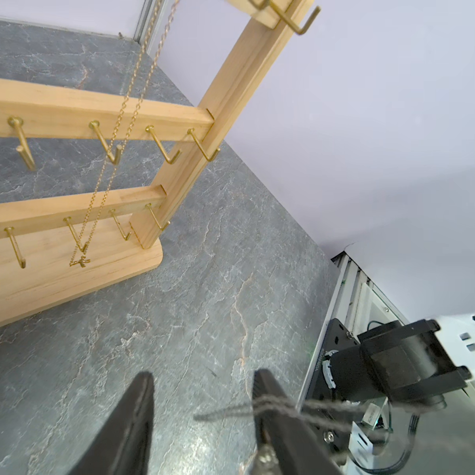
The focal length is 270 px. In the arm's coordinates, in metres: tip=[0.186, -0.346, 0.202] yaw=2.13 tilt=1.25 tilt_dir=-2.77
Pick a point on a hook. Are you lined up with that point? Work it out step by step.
Hook: pixel (94, 124)
Spot straight below the gripper: (84, 444)
Error right in the picture ~ -0.067 m, after correcting for the viewing angle (in raw pixels, the point is right of the landing spot)
Error up in the picture ~ 0.126 m
Picture right, in the arm's axes = (cos(yaw), sin(yaw)) = (cos(2.13), sin(2.13)) = (-0.531, 0.848)
Picture up, in the arm's axes = (-sin(yaw), cos(yaw)) = (-0.848, -0.531)
Move = error right * picture right + error up * picture up = -0.067 * (-0.531, 0.848) + 0.126 * (-0.848, -0.531) = (-0.071, -0.124) m
New position = tip + move = (0.186, -0.346) + (-0.071, -0.124) = (0.115, -0.470) m
Distance to move = sqrt((-0.071)**2 + (-0.124)**2) = 0.143 m
Lined up (within 0.02 m)? 0.143 >= 0.02, so no
